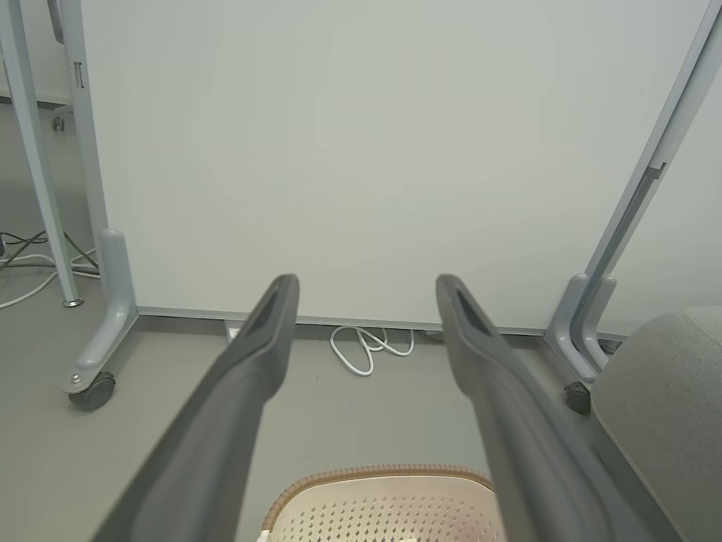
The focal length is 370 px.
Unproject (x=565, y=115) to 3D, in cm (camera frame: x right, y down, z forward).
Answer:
(35.7, -27.2, 61.1)

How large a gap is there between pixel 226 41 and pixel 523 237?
0.62 metres

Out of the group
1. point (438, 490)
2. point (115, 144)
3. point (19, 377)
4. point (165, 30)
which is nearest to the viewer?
point (438, 490)

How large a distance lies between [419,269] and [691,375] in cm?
45.4

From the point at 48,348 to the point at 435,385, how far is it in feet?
2.50

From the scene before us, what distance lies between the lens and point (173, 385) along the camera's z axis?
0.69 metres

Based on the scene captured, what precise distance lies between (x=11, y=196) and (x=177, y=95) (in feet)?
3.58

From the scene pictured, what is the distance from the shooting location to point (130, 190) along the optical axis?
0.62 m

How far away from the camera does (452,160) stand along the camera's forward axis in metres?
0.64

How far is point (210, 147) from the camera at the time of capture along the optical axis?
597mm

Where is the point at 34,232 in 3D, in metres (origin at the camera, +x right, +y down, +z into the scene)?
(-0.932, -0.109, 1.062)

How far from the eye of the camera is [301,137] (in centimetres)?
59.9

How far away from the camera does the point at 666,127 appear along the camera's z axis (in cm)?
64.1

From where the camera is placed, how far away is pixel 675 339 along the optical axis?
0.50m

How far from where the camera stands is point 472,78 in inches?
22.49

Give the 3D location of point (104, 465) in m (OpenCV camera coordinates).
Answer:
(-0.373, 0.284, 0.547)

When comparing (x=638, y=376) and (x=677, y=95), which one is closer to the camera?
(x=638, y=376)

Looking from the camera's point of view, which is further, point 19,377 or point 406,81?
point 19,377

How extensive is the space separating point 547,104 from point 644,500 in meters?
0.63

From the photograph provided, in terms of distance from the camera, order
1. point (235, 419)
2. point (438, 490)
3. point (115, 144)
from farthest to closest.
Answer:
point (115, 144) > point (438, 490) > point (235, 419)

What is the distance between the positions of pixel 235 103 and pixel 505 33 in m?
0.43

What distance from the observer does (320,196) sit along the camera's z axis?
2.142 ft

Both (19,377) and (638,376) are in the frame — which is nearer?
(638,376)
